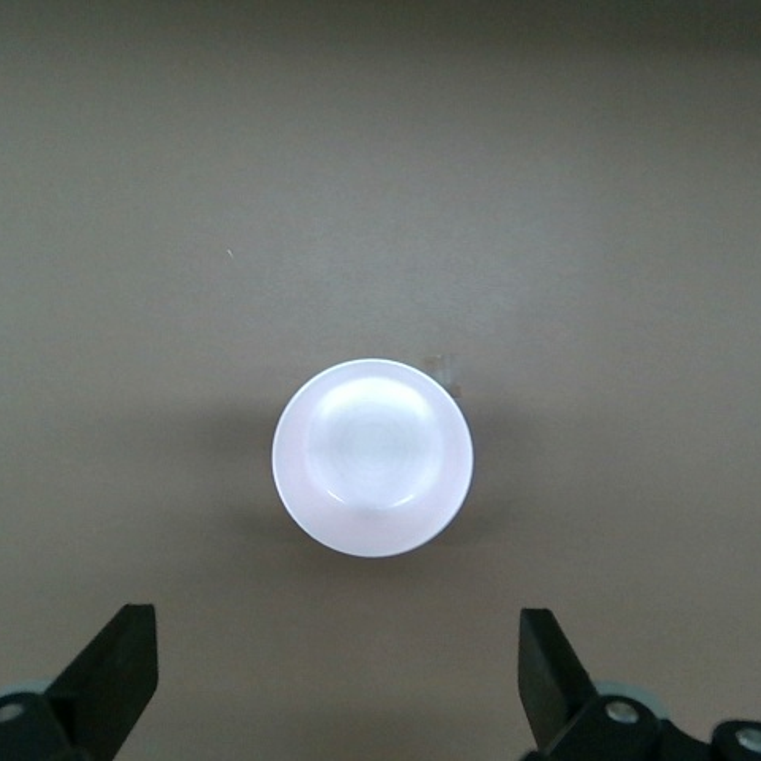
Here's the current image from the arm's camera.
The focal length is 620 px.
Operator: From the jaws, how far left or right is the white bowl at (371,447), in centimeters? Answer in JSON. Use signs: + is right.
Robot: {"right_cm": 0.5}
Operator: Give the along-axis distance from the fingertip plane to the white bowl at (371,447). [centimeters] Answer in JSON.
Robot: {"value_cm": 24.9}
